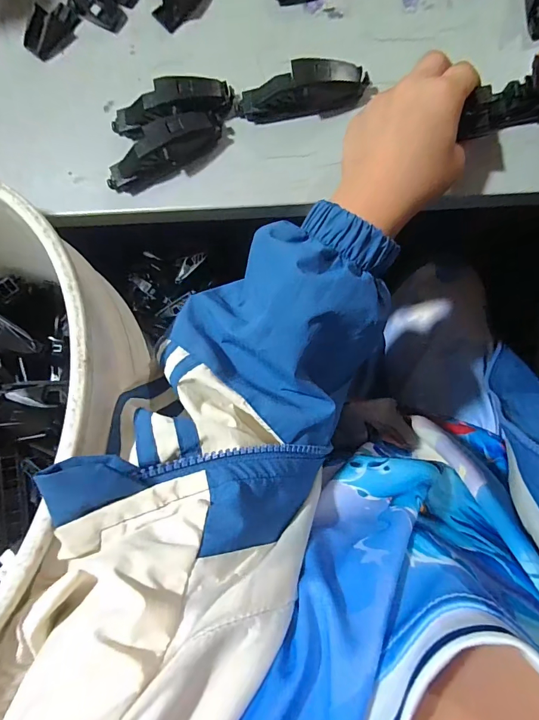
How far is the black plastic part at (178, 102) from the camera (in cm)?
24.5
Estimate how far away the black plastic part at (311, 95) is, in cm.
23.7
